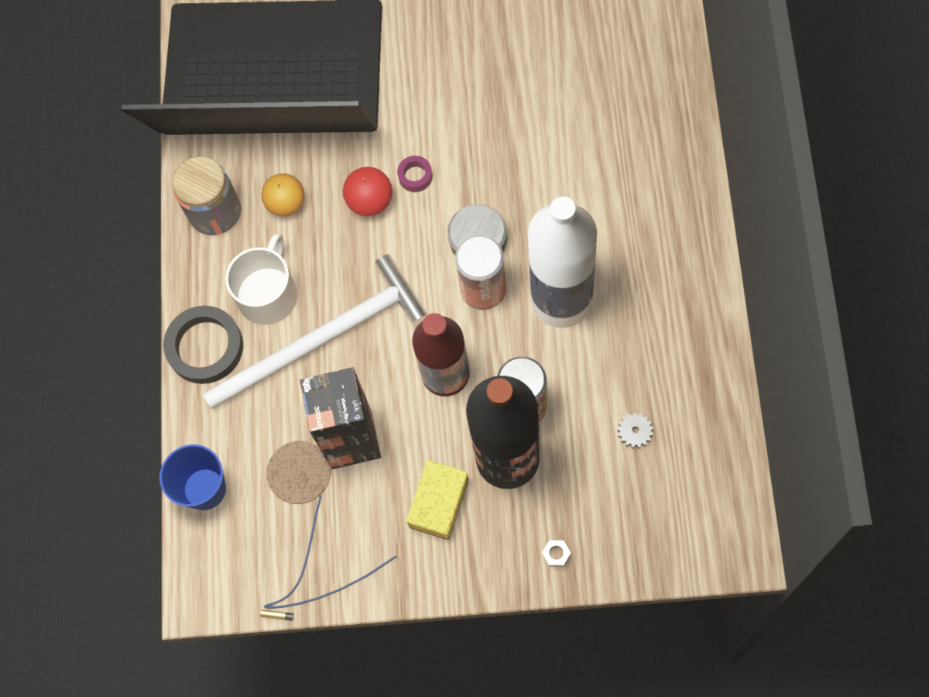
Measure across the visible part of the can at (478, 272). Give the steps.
Physical span ≈ 6.3 cm
Endpoints: (458, 274), (504, 270)
Span in the image = √((504 − 458)² + (274 − 270)²) = 46 px
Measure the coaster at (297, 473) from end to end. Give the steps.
Physical span ≈ 8.9 cm
Endpoints: (281, 446), (313, 500)
Span in the image = √((313 − 281)² + (500 − 446)²) = 63 px
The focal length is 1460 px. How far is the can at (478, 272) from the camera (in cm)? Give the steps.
Distance = focal length × physical span / span in the image = 1460 × 6.3 / 46 = 200.0 cm
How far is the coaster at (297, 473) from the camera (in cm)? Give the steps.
Distance = focal length × physical span / span in the image = 1460 × 8.9 / 63 = 206.3 cm
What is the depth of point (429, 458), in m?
2.01
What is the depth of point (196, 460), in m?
1.99
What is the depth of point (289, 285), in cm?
204.2
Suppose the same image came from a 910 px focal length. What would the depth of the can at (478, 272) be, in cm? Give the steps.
Distance = focal length × physical span / span in the image = 910 × 6.3 / 46 = 124.6 cm
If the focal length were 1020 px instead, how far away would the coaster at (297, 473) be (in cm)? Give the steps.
Distance = focal length × physical span / span in the image = 1020 × 8.9 / 63 = 144.1 cm
